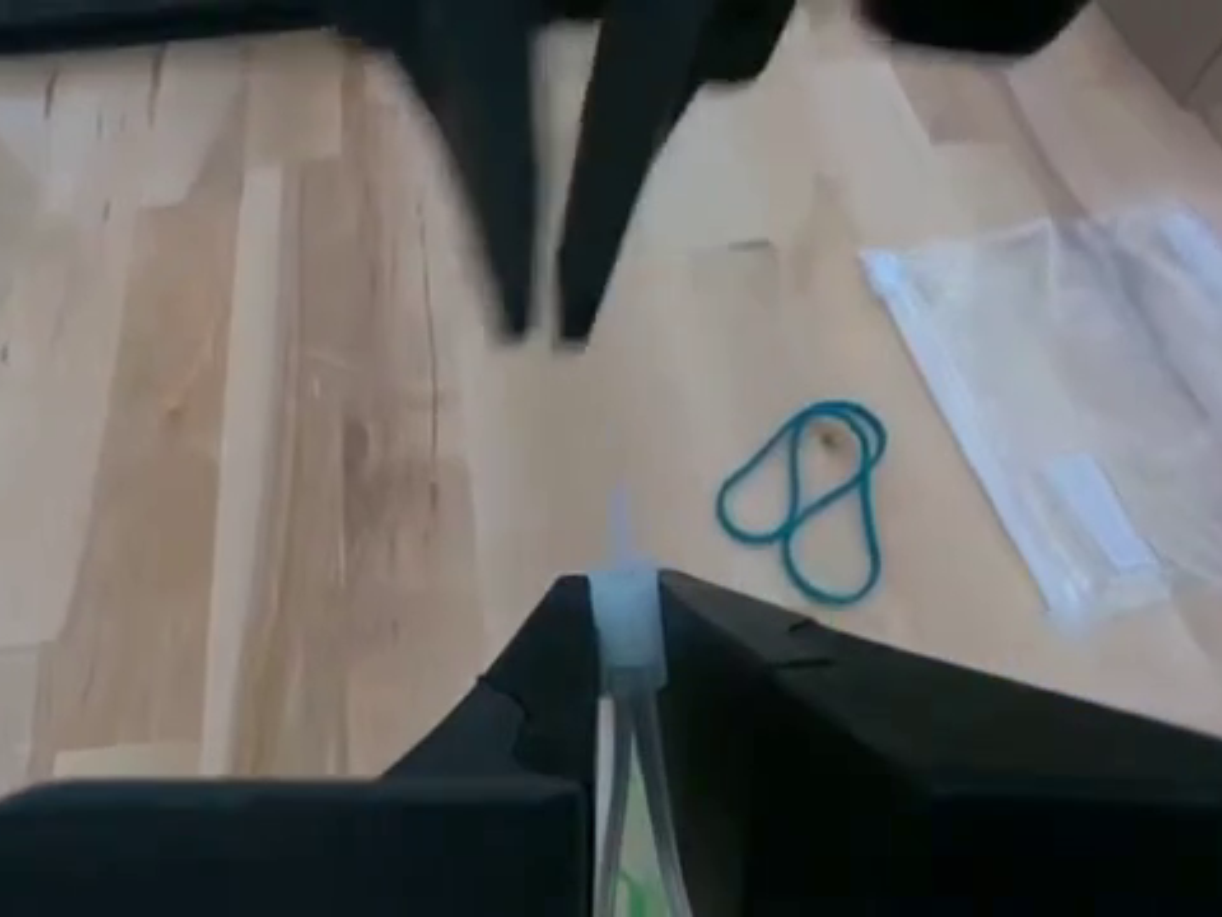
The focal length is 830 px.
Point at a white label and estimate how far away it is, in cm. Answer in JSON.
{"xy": [1075, 475], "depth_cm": 28.7}
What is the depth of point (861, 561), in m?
0.273
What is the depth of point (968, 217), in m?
0.348
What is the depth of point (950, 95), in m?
0.387
